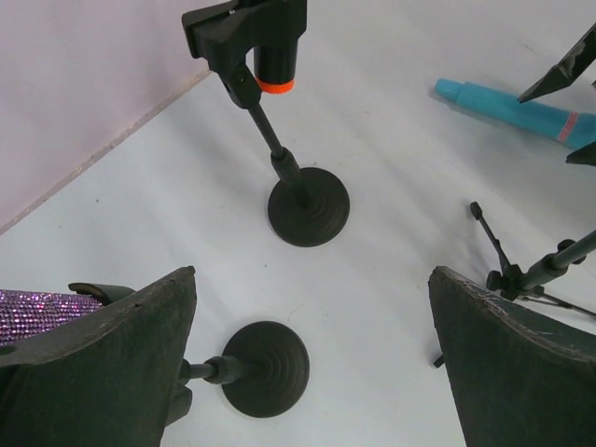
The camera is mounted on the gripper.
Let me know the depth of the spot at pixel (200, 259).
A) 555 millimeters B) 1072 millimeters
A

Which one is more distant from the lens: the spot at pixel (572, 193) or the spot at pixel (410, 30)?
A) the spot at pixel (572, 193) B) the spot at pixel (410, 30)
B

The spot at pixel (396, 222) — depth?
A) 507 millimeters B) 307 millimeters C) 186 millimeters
A

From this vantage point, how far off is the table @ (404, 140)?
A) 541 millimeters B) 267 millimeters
A

